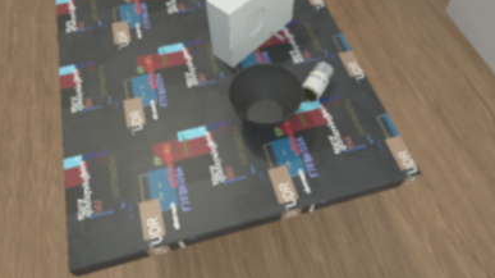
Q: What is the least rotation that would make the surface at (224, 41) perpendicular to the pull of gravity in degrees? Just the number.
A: 90
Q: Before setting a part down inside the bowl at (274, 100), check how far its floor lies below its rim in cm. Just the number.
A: 5.2
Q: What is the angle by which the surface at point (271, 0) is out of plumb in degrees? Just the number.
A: 0
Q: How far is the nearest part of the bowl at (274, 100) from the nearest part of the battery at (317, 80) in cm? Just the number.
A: 2.3
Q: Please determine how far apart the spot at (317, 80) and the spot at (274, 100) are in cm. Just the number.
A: 7.6
